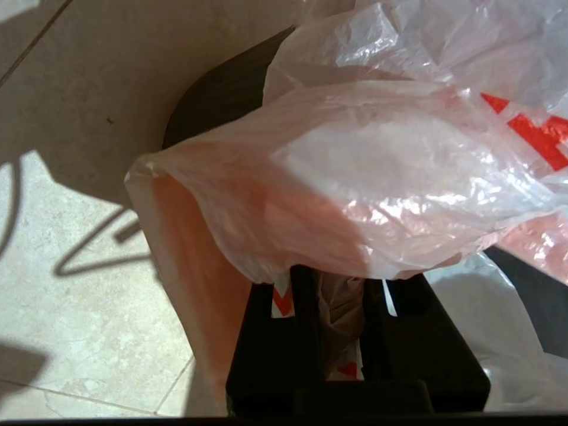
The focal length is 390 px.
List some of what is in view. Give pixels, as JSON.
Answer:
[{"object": "bag", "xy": [386, 177]}]

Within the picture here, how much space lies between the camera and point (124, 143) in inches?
14.21

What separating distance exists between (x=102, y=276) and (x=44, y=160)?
12.0cm

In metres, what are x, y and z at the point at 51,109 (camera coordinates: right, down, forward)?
(-0.192, -0.085, 0.323)

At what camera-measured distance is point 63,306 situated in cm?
36.4

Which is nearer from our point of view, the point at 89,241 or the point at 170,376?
the point at 89,241

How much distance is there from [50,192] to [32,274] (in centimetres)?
7.5

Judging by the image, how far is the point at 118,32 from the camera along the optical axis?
0.335 meters

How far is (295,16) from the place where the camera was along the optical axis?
419 mm

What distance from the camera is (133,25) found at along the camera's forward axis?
340 mm

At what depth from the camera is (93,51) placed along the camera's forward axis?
0.328m

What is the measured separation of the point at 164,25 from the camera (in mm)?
354

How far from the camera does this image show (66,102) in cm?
32.7

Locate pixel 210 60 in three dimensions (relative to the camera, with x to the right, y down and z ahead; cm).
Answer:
(-7.3, -15.0, 38.4)

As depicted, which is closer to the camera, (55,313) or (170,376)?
(55,313)

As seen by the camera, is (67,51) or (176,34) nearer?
(67,51)

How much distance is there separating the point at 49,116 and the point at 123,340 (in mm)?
230

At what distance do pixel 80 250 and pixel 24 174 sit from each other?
0.267 ft
